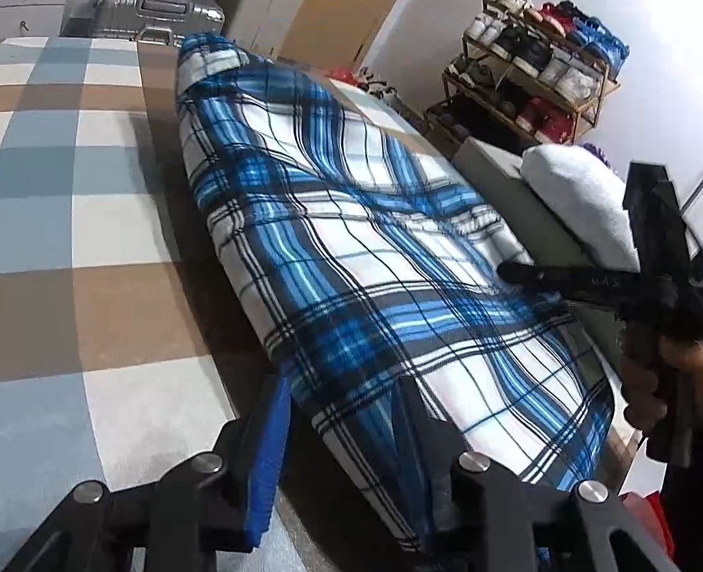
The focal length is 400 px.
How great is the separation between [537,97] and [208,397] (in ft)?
4.91

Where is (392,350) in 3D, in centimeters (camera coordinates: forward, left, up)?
(15.4, -1.6, -2.5)

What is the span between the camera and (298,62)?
6.380ft

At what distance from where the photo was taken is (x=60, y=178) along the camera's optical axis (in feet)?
0.63

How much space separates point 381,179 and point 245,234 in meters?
0.14

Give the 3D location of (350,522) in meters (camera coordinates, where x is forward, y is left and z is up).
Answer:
(0.152, 0.000, -0.103)

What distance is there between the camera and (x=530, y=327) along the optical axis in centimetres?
23.5

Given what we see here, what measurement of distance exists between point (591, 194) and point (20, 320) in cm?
51.1

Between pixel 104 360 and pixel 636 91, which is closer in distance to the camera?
pixel 104 360

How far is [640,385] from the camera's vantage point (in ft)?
0.67

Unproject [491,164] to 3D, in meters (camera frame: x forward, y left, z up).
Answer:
(0.475, -0.181, 0.156)

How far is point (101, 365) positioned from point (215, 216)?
0.09 m

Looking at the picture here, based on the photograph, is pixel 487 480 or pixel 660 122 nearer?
pixel 487 480

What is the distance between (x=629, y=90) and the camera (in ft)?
3.56

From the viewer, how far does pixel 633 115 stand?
3.596ft

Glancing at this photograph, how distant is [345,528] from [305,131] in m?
0.23

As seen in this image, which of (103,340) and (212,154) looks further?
(212,154)

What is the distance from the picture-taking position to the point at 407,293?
0.615 ft

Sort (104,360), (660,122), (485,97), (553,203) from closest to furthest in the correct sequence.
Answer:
(104,360) → (553,203) → (660,122) → (485,97)

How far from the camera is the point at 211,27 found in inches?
41.14

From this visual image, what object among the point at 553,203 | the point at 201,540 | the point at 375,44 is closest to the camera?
the point at 201,540

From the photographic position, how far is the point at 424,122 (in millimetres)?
1673

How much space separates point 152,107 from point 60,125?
8.9cm
